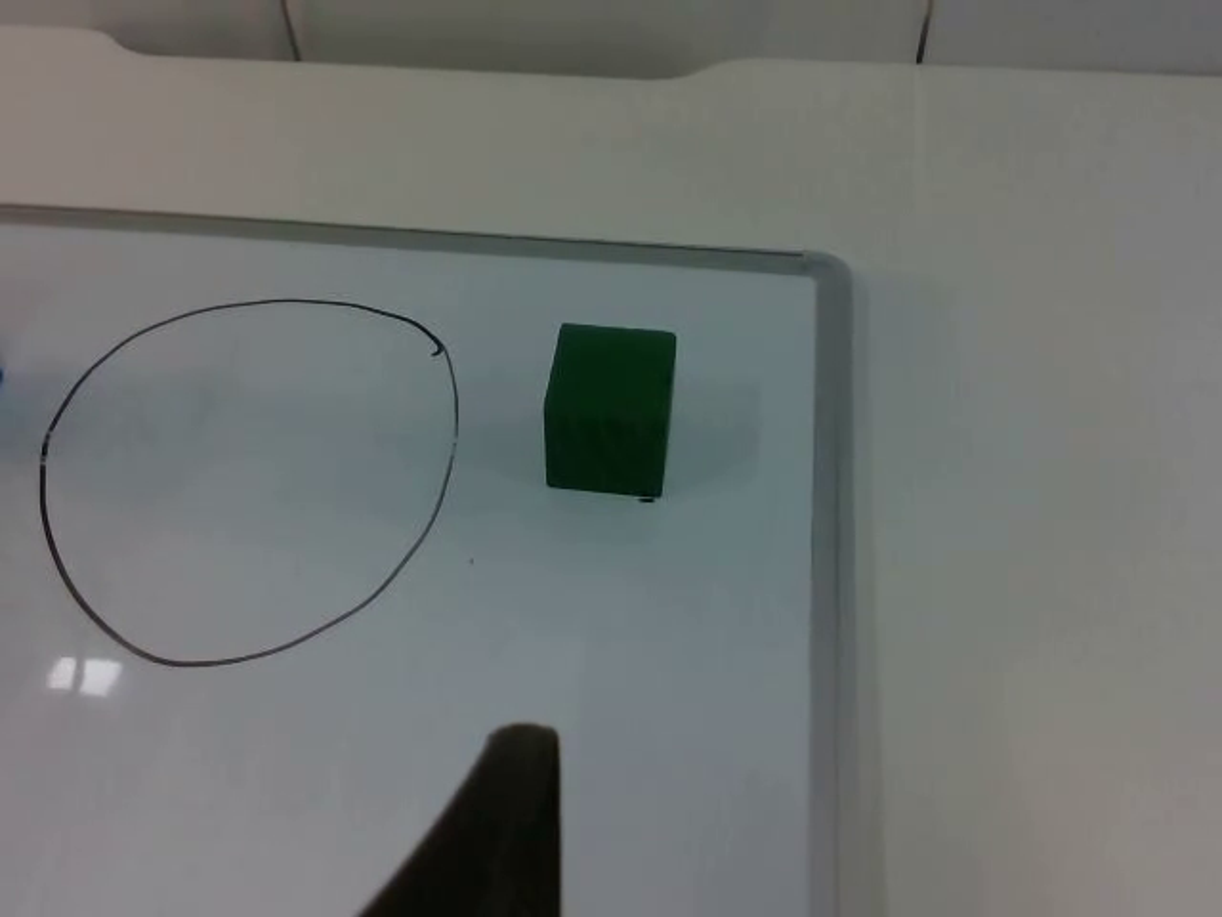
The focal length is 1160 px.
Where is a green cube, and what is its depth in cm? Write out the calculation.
Location: (608, 411)
Edge pixels: (599, 491), (616, 327)
Apparent size = sqrt((616 - 599)**2 + (491 - 327)**2) = 165 px
Real size ~ 6.8 cm
Distance = focal length * real size / apparent size = 1160 * 6.8 / 165 = 47.8 cm
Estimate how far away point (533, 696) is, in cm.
42.3
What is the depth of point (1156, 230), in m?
0.603
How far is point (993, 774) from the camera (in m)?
0.406
